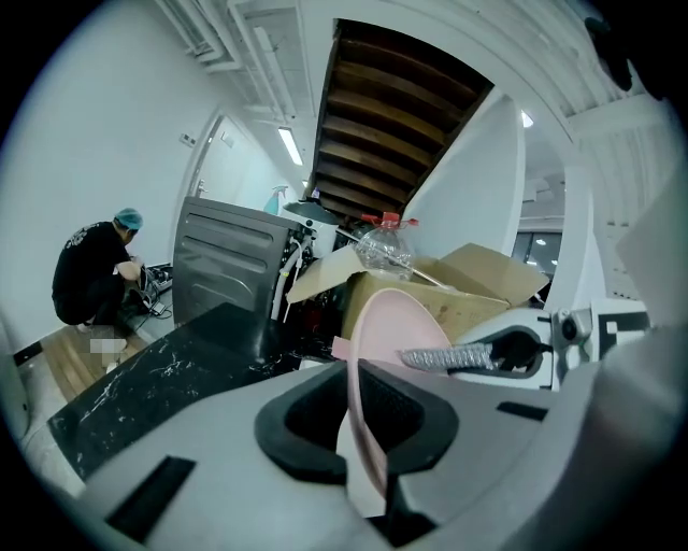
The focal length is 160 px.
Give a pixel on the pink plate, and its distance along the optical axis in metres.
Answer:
[400, 324], 0.178 metres

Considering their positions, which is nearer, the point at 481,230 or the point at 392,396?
the point at 392,396

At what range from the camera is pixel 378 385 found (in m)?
0.080

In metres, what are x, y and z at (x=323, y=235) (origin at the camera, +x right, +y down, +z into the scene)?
(-0.185, -0.342, 1.258)

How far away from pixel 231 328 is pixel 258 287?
23.4 cm

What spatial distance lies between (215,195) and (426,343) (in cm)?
275.9

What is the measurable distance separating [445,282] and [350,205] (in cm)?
181.7

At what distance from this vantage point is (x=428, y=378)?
0.241 feet

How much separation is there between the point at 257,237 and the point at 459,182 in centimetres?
162.3

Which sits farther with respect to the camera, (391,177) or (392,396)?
(391,177)

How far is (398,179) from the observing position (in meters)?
1.649

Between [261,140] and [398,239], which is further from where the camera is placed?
[261,140]

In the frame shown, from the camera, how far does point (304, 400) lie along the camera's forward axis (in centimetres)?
6.3

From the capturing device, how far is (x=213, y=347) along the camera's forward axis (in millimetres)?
258

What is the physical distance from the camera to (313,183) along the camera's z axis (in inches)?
76.94

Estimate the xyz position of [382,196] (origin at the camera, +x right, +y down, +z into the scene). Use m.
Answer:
(0.463, -1.059, 1.947)

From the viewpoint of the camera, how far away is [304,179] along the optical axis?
3.604 meters

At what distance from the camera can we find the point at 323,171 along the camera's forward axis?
1.749 meters
